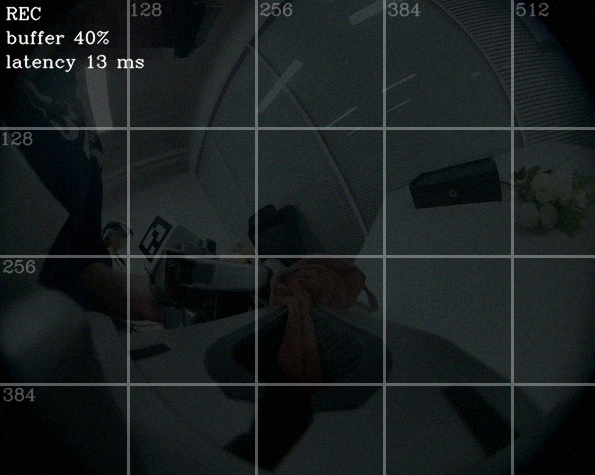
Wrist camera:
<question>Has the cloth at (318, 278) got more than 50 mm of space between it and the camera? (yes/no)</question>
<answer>Yes.</answer>
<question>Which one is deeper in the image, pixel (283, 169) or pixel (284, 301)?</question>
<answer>Pixel (283, 169), by depth.</answer>
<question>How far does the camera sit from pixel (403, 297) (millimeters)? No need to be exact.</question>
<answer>Looks like 160 mm.</answer>
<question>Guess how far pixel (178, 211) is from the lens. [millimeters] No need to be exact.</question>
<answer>2021 mm or so.</answer>
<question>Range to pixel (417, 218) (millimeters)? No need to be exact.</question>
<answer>It's about 302 mm away.</answer>
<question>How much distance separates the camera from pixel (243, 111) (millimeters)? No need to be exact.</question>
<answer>Somewhere near 973 mm.</answer>
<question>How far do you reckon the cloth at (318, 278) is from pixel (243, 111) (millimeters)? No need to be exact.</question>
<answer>That's roughly 1535 mm.</answer>
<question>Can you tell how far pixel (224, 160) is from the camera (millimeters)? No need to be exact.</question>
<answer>It's about 1451 mm away.</answer>
